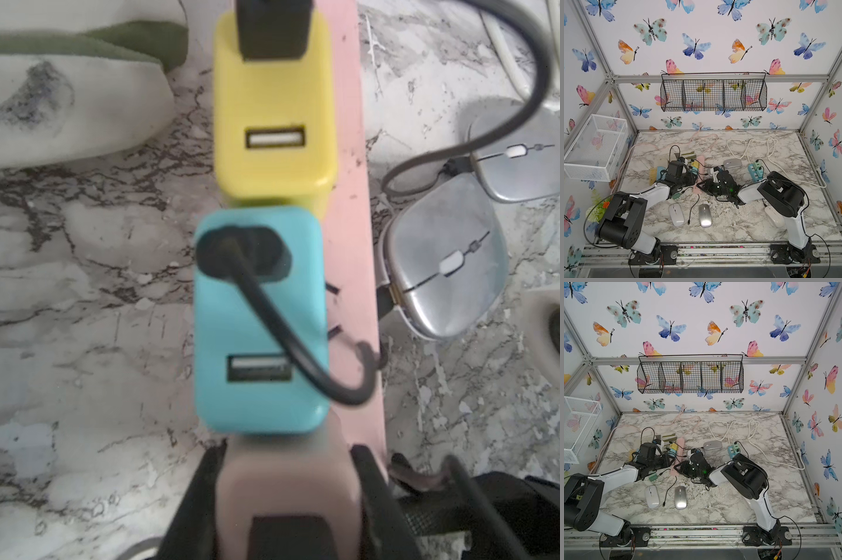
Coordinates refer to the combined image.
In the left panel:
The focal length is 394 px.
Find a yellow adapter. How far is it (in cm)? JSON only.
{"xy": [276, 100], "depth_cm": 7.9}
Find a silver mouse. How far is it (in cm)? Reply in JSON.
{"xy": [451, 233], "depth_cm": 18.1}
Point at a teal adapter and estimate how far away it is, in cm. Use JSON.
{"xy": [226, 325], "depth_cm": 7.2}
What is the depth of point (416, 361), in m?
0.196
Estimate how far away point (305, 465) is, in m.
0.068
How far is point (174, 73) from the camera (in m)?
0.161
